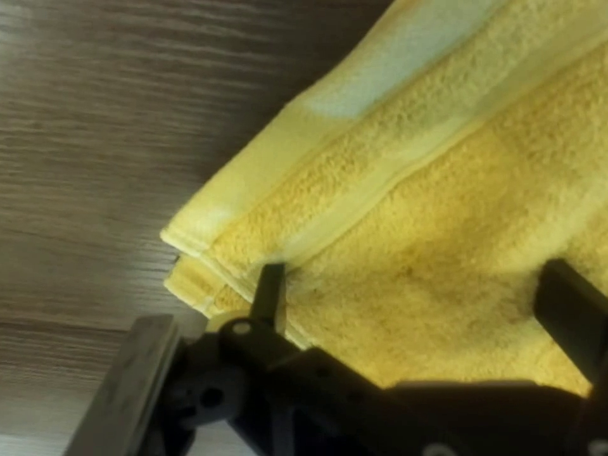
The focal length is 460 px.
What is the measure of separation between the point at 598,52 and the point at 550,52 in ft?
0.04

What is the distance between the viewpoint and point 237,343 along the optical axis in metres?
0.11

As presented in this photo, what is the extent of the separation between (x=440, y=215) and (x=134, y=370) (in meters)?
0.10

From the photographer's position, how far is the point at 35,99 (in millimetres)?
158

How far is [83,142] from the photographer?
164 mm

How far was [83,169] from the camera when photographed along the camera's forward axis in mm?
171

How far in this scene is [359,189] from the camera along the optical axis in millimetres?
146

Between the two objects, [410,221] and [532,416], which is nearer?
[532,416]

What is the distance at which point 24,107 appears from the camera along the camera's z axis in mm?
160

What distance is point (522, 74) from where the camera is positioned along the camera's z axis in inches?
5.07

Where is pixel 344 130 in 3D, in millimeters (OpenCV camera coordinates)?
(13, -30, 141)

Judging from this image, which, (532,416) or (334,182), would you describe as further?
(334,182)

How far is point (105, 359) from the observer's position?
0.23 metres

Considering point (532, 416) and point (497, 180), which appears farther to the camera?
point (497, 180)

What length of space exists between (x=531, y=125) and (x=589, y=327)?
0.197 ft

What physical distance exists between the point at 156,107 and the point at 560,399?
13.8 centimetres

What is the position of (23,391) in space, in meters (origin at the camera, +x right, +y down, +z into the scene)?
(-0.146, 0.086, 0.254)

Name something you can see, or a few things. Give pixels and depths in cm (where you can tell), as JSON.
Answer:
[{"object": "folded yellow towel", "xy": [470, 190], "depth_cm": 14.6}, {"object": "pale band", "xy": [402, 61]}]
